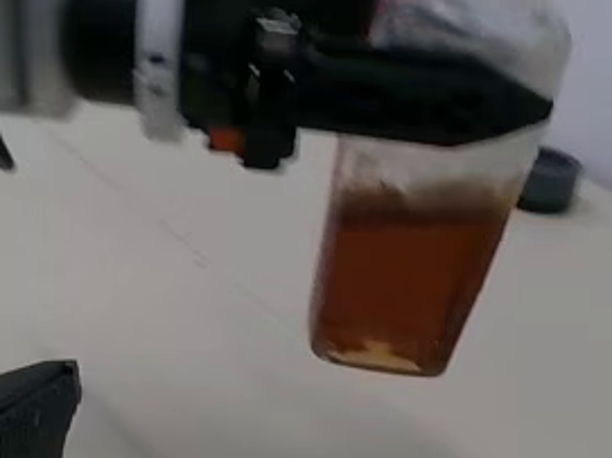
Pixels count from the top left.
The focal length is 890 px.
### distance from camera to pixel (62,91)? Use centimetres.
Estimated at 26.0 cm.

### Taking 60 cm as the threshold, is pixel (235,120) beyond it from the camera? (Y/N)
N.

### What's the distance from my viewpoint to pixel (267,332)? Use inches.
Estimated at 18.3 in.

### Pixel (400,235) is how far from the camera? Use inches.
The depth is 11.0 in.

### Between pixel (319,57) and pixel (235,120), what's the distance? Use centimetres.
Somewhere around 3.0 cm.

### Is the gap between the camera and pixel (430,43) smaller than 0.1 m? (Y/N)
N.

